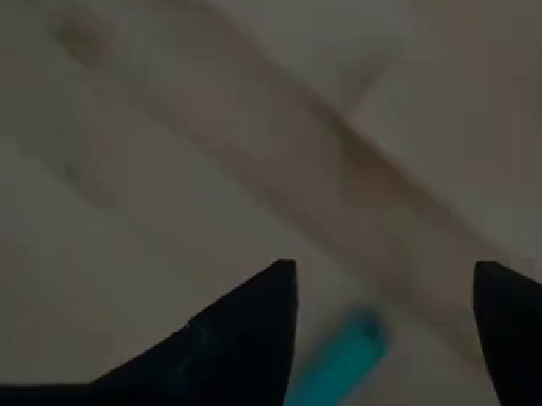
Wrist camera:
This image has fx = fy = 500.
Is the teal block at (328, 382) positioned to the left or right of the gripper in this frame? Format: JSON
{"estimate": "left"}

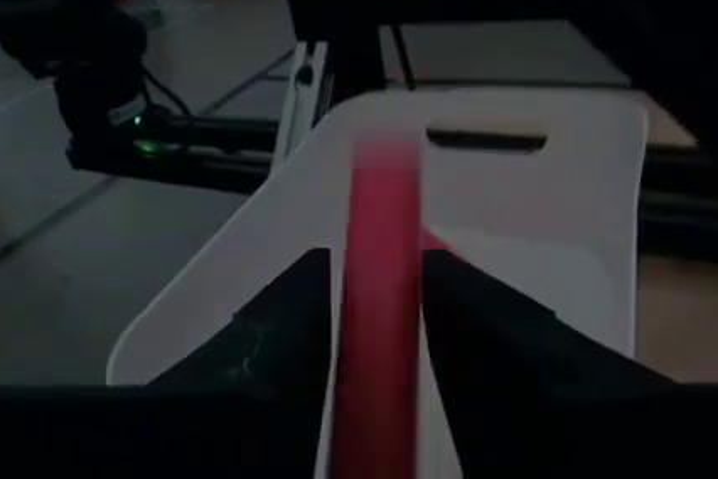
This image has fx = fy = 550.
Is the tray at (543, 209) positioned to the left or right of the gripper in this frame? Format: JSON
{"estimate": "right"}

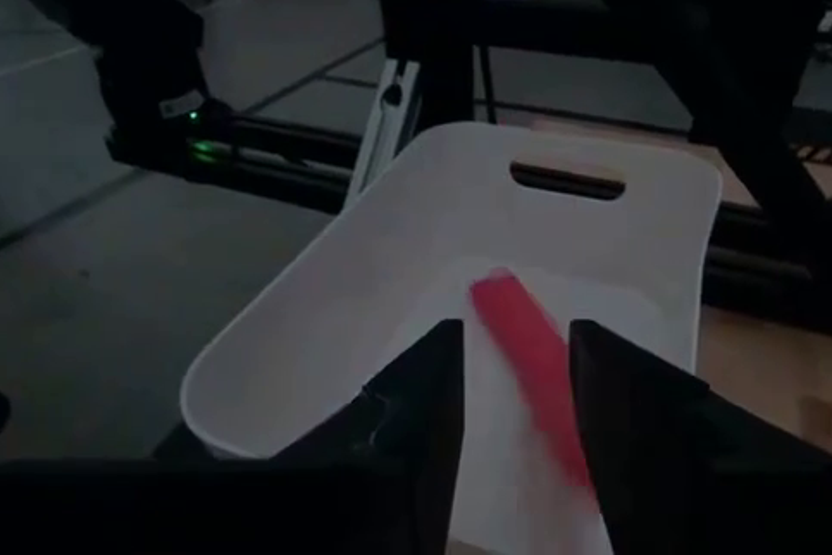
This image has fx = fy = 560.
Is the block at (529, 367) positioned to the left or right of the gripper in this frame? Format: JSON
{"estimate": "right"}

